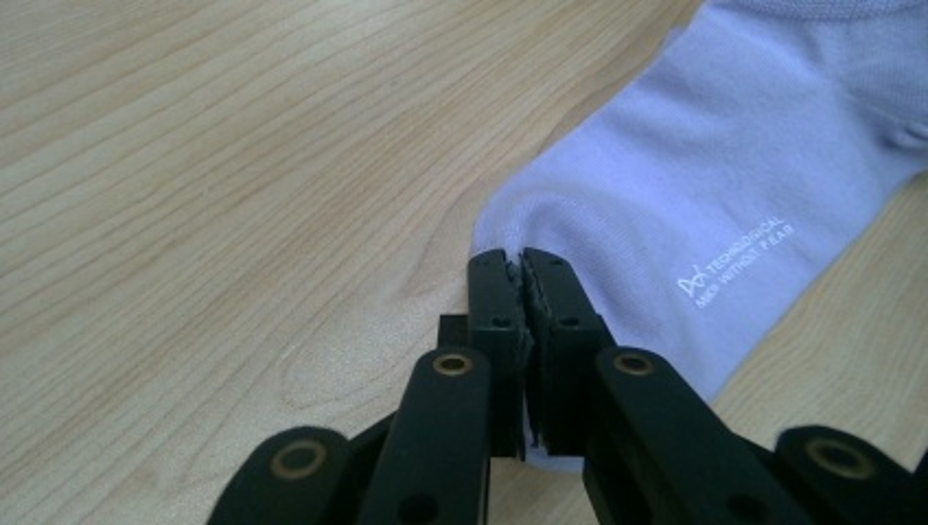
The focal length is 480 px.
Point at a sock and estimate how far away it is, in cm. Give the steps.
Position in the image: (708, 191)
Opposite edges: (644, 75), (837, 255)
Size in the image = sqrt((837 - 644)**2 + (255 - 75)**2) = 264 px
True size ~ 8.3 cm
Depth = focal length * true size / size in the image = 480 * 8.3 / 264 = 15.1 cm
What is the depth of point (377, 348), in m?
0.13
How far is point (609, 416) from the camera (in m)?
0.07
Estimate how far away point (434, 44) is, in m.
0.17
